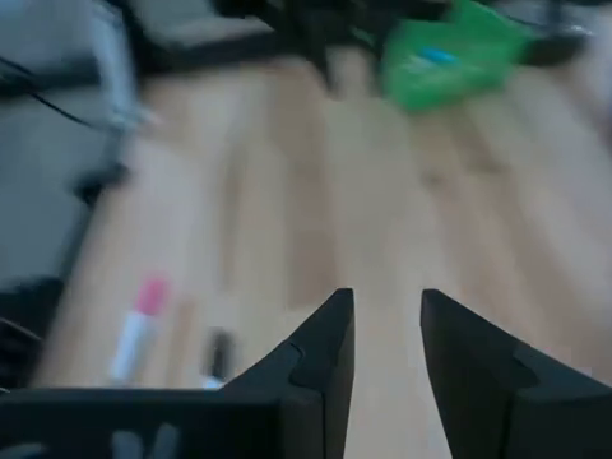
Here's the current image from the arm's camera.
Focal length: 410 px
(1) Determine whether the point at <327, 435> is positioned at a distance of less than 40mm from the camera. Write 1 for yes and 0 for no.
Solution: 0
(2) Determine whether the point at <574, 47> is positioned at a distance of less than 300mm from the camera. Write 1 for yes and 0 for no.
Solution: 0
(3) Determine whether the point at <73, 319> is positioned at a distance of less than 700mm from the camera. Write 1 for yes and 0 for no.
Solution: 1
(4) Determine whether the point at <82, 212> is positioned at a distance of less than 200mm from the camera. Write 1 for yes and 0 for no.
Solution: 0
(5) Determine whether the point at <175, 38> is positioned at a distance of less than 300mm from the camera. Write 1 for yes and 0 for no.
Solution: 0
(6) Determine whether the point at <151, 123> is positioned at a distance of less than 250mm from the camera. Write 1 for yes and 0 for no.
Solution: 0
